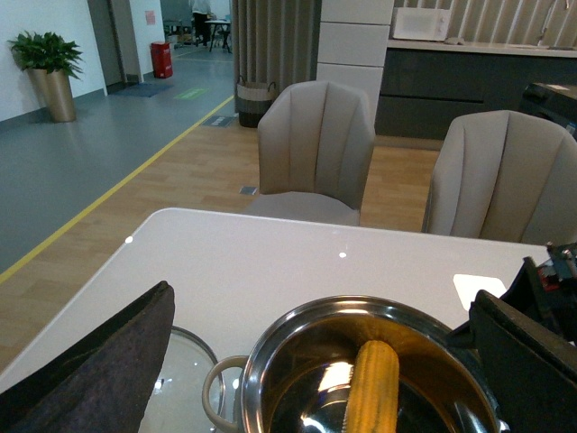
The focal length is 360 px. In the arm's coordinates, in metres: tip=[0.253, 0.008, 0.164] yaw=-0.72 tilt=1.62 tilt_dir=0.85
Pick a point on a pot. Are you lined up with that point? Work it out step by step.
Pot: pixel (270, 362)
Spot straight below the gripper: below the picture
Error right in the picture ~ -0.018 m
Error up in the picture ~ 0.163 m
Picture right, in the arm's axes = (cos(yaw), sin(yaw)) = (cos(-0.72), sin(-0.72)) = (0.752, -0.659)
Picture up, in the arm's axes = (-sin(yaw), cos(yaw)) = (0.659, 0.752)
Move = error right * picture right + error up * picture up = -0.018 * (0.752, -0.659) + 0.163 * (0.659, 0.752) = (0.094, 0.134) m
New position = tip + move = (0.253, 0.008) + (0.094, 0.134) = (0.347, 0.142) m
Distance to move = sqrt(0.094**2 + 0.134**2) = 0.164 m
Lined up (within 0.02 m)? 0.164 >= 0.02, so no
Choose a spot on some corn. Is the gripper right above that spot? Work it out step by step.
Corn: pixel (370, 388)
Spot straight below the gripper: below the picture
Error right in the picture ~ 0.079 m
Error up in the picture ~ 0.150 m
Picture right, in the arm's axes = (cos(yaw), sin(yaw)) = (cos(-0.72), sin(-0.72)) = (0.752, -0.659)
Picture up, in the arm's axes = (-sin(yaw), cos(yaw)) = (0.659, 0.752)
Move = error right * picture right + error up * picture up = 0.079 * (0.752, -0.659) + 0.150 * (0.659, 0.752) = (0.158, 0.061) m
New position = tip + move = (0.253, 0.008) + (0.158, 0.061) = (0.411, 0.069) m
Distance to move = sqrt(0.158**2 + 0.061**2) = 0.169 m
Lined up (within 0.02 m)? 0.169 >= 0.02, so no
